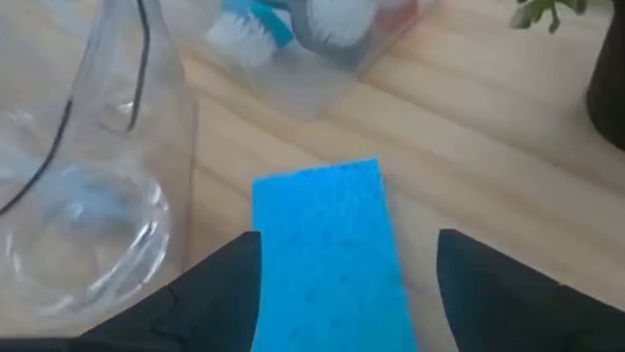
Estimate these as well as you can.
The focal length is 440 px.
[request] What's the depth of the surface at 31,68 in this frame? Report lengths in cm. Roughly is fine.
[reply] It's 31 centimeters away.
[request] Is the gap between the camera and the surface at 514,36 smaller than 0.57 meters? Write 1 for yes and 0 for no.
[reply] 1
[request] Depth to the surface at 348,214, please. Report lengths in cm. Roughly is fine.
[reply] 20 centimeters, roughly.
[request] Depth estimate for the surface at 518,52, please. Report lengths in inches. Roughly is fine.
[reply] I'd say 10 inches.
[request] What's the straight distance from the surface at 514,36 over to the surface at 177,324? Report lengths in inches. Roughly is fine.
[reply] approx 10 inches
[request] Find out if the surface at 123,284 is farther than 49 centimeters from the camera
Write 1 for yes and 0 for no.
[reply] 0
